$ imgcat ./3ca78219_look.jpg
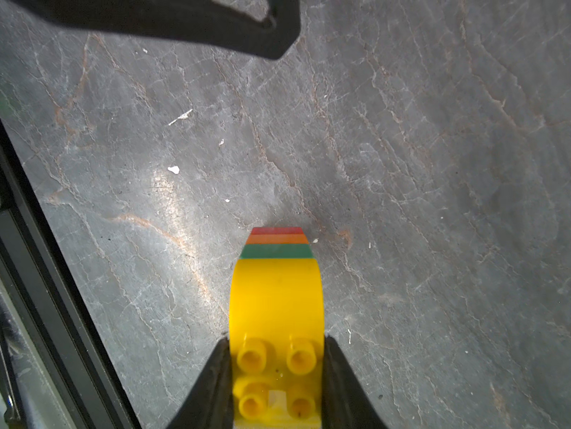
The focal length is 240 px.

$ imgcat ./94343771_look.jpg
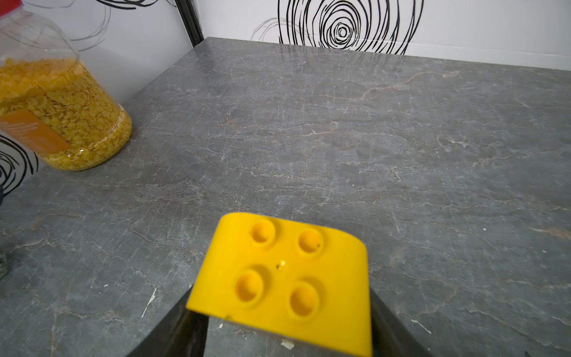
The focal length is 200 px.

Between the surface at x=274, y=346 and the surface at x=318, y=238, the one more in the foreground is the surface at x=318, y=238.
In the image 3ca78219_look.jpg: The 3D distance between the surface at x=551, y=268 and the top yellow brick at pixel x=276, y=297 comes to 30.9 centimetres.
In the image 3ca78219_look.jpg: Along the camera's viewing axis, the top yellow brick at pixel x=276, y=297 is 8.3 centimetres out.
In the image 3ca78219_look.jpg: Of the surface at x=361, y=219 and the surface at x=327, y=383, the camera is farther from the surface at x=361, y=219.
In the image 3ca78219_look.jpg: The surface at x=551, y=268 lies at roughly 24.5 centimetres from the camera.
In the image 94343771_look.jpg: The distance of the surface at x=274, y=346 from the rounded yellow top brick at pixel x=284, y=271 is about 15.8 centimetres.
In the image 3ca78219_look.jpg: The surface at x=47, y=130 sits 21.1 centimetres from the camera.
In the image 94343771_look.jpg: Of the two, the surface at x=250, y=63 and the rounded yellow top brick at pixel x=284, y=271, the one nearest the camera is the rounded yellow top brick at pixel x=284, y=271.
